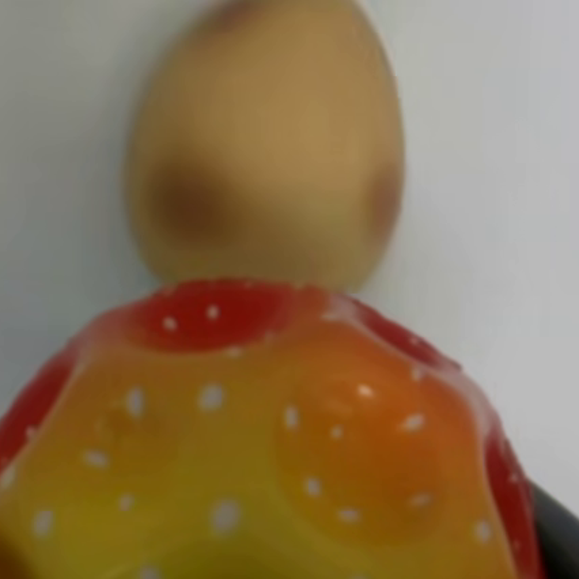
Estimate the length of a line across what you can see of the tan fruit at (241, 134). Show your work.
Actual size ≈ 5.7 cm
Endpoints: (132, 129), (404, 143)
Size in the image = √((404 - 132)² + (143 - 129)²) = 272 px
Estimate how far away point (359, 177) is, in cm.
16.0
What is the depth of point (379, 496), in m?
0.07
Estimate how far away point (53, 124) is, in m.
0.21
